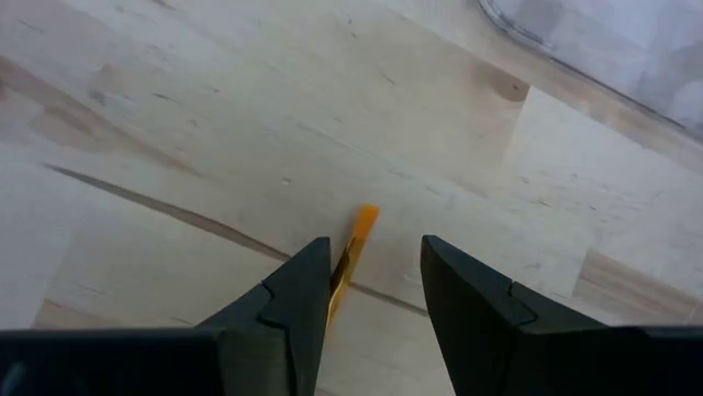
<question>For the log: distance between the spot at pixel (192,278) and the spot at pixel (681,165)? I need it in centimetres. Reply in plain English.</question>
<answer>The segment joining the spot at pixel (192,278) and the spot at pixel (681,165) has a length of 18.1 cm.</answer>
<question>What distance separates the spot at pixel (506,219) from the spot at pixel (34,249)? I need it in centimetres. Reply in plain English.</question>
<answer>The straight-line distance between the spot at pixel (506,219) and the spot at pixel (34,249) is 14.4 cm.</answer>
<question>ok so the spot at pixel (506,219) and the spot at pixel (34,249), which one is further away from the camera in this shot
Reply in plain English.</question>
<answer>In this photo, of the spot at pixel (506,219) and the spot at pixel (34,249), the more distant one is the spot at pixel (506,219).</answer>
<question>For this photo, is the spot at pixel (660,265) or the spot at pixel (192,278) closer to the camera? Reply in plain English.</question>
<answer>When the spot at pixel (660,265) and the spot at pixel (192,278) are compared by distance to the camera, the closer is the spot at pixel (192,278).</answer>
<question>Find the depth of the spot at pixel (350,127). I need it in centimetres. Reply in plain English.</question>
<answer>The estimated depth of the spot at pixel (350,127) from the camera is 11.4 cm.</answer>
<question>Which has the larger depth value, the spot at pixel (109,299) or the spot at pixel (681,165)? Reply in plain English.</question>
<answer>Of the spot at pixel (109,299) and the spot at pixel (681,165), the one farther from the camera is the spot at pixel (681,165).</answer>
